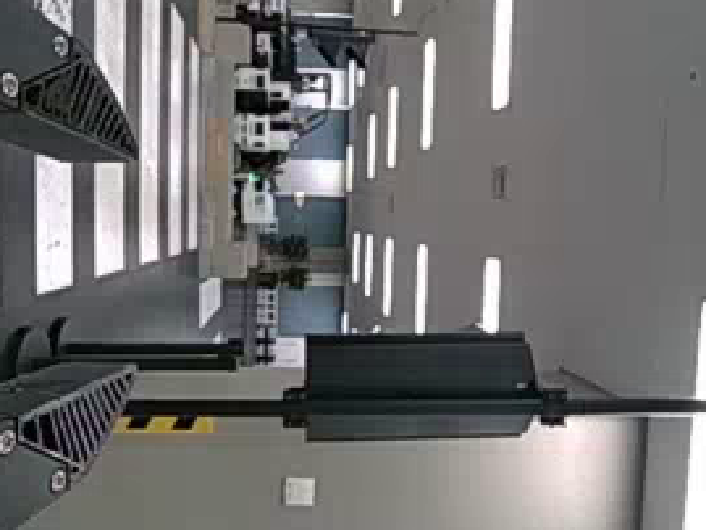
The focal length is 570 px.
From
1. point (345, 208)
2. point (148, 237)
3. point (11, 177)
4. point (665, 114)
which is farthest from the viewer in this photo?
point (345, 208)

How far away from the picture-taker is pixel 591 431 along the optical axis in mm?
2553

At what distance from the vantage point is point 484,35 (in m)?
4.974

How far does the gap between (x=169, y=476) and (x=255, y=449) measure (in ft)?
1.260

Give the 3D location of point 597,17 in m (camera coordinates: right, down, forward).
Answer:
(1.318, -1.348, 3.126)

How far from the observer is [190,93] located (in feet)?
19.243

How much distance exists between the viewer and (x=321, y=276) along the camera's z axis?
1300.4cm

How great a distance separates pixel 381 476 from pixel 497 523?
562 mm

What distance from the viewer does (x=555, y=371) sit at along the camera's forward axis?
3419 mm

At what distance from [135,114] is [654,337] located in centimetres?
340.9

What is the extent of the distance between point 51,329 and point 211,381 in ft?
2.600

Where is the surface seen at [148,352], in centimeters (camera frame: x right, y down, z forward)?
(-93.0, 39.9, 252.7)

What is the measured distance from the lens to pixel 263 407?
164.5cm

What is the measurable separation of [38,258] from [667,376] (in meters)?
2.762

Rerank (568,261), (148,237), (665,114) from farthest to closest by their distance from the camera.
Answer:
(148,237) > (568,261) > (665,114)

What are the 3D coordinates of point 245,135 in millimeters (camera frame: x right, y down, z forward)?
(-1786, -2147, 9287)

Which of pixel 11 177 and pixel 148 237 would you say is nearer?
pixel 11 177

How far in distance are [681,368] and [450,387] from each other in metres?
1.204

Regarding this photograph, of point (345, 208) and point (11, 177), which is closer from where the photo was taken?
point (11, 177)

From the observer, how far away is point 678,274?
7.893ft

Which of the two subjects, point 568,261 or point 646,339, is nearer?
point 646,339

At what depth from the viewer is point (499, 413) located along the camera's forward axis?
1.724 metres

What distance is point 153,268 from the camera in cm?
452.6
